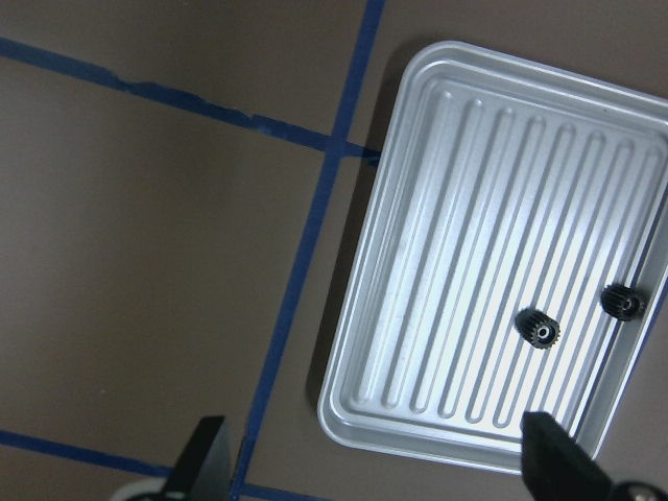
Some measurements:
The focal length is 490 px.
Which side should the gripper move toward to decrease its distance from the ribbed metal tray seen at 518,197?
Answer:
right
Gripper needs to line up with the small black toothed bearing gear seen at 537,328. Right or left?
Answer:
right
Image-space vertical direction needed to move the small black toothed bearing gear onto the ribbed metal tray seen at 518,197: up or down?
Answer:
up
